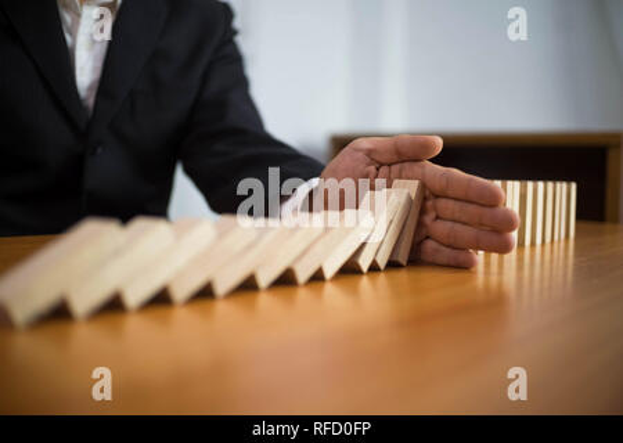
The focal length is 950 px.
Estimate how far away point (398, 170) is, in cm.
77.6
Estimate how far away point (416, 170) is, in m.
0.761
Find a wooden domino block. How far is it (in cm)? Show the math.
Location: (121, 265)
Endpoints: (71, 312), (166, 222)
Size in pixels = √((166 − 71)² + (312 − 222)²) = 131 px
Physical size ≈ 7.3 cm
Distance from the camera = focal length × physical size ÷ size in pixels = 950 × 7.3 ÷ 131 = 52.9 cm
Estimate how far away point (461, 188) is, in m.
0.711
